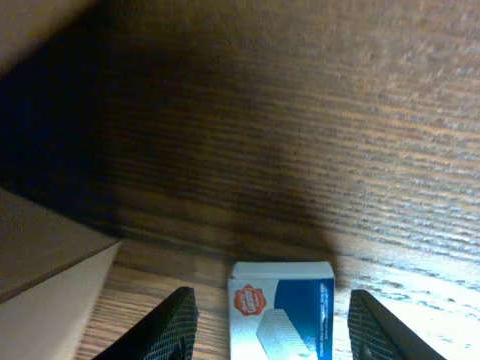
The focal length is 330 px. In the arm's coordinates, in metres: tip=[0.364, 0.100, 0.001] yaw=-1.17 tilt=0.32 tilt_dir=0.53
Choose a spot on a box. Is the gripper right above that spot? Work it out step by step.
Box: pixel (280, 291)
Where the gripper would land: (269, 298)
Gap right in the image ≈ 0.003 m
Gap up in the image ≈ 0.005 m
Image right, in the arm's axes = (cos(yaw), sin(yaw)) = (cos(-1.17), sin(-1.17)) = (0.390, -0.921)
Image up, in the arm's axes = (-sin(yaw), cos(yaw)) = (0.921, 0.390)
Move = gap right * image right + gap up * image up = 0.003 * (0.390, -0.921) + 0.005 * (0.921, 0.390) = (0.006, -0.001) m
New position = tip + move = (0.364, 0.100) + (0.006, -0.001) = (0.370, 0.099) m
Distance to move = sqrt(0.006^2 + (-0.001)^2) = 0.006 m
Lined up (within 0.02 m)? 0.006 < 0.02, so yes
